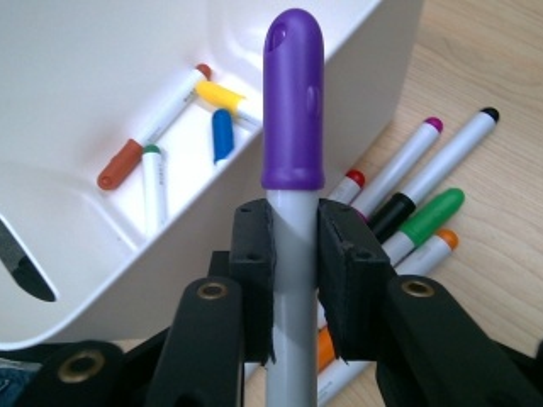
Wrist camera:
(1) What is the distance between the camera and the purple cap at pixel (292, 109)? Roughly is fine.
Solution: 94 millimetres
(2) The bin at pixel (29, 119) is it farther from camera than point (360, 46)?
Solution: yep
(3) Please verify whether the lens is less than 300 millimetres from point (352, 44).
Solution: yep
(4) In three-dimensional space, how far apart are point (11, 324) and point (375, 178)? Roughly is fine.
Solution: 214 millimetres
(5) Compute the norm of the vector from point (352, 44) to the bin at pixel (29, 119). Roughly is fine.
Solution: 215 millimetres
